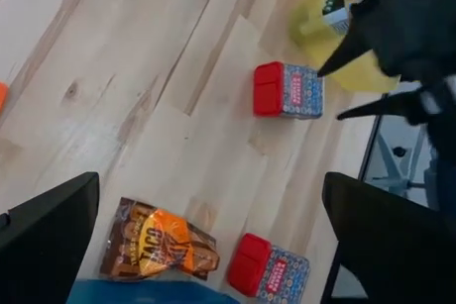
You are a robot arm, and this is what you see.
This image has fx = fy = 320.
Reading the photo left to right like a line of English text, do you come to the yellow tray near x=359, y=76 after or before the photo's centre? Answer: after
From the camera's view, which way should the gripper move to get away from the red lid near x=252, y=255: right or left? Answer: left
